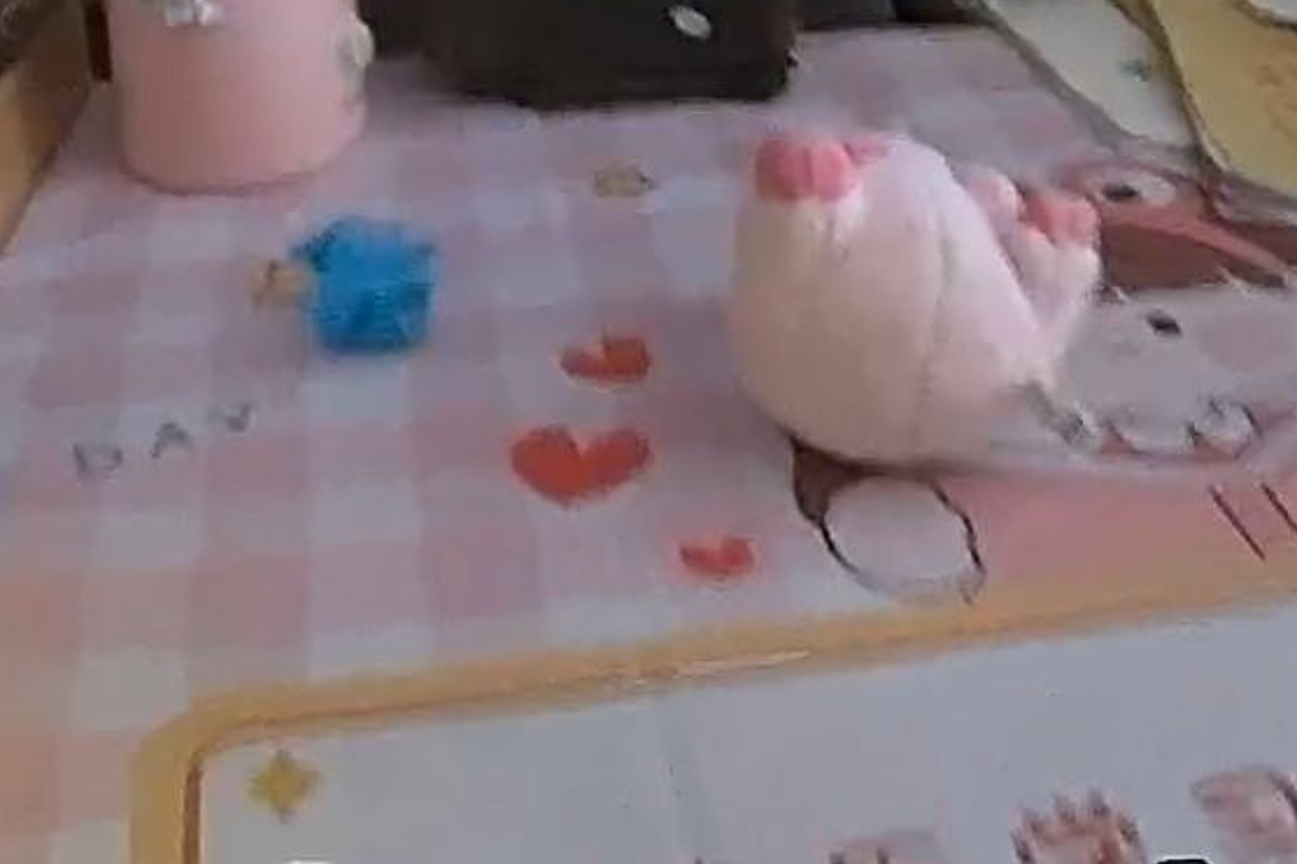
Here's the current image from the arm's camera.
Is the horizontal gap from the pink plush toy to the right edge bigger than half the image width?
No

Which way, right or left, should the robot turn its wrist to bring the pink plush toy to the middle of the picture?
Right

